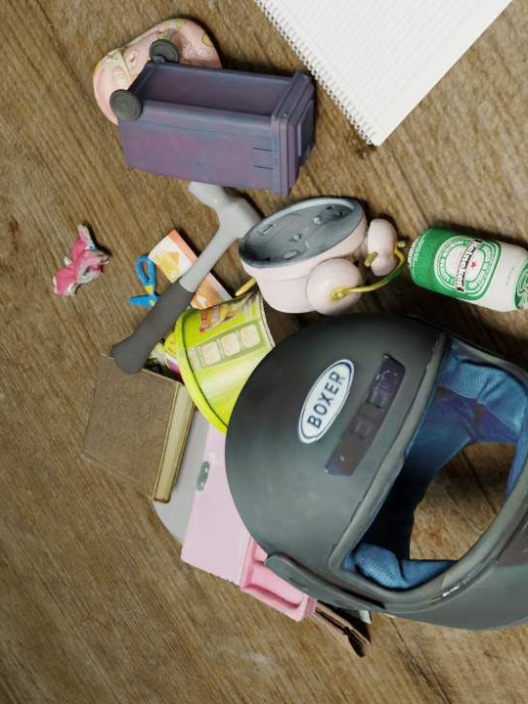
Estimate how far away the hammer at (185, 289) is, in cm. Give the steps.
Edges: (243, 197), (115, 361)
Real size across the line of sight ≈ 23.1 cm
Size in the image = √((243 − 115)² + (361 − 197)²) = 208 px
Focal length ≈ 900 px
Distance from the camera = focal length × real size / size in the image = 900 × 23.1 / 208 = 100.0 cm
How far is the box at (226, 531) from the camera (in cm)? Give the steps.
Edges: (208, 429), (312, 615)
Real size across the line of sight ≈ 23.6 cm
Size in the image = √((312 − 208)² + (615 − 429)²) = 213 px
Distance from the camera = focal length × real size / size in the image = 900 × 23.6 / 213 = 99.7 cm
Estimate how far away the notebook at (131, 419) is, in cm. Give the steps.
Edges: (151, 370), (123, 479)
Real size across the line of sight ≈ 14.3 cm
Size in the image = √((151 − 123)² + (479 − 370)²) = 113 px
Distance from the camera = focal length × real size / size in the image = 900 × 14.3 / 113 = 113.9 cm
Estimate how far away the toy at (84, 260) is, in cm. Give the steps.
Edges: (87, 226), (56, 293)
Real size across the line of sight ≈ 9.6 cm
Size in the image = √((87 − 56)² + (293 − 226)²) = 74 px
Distance from the camera = focal length × real size / size in the image = 900 × 9.6 / 74 = 116.8 cm
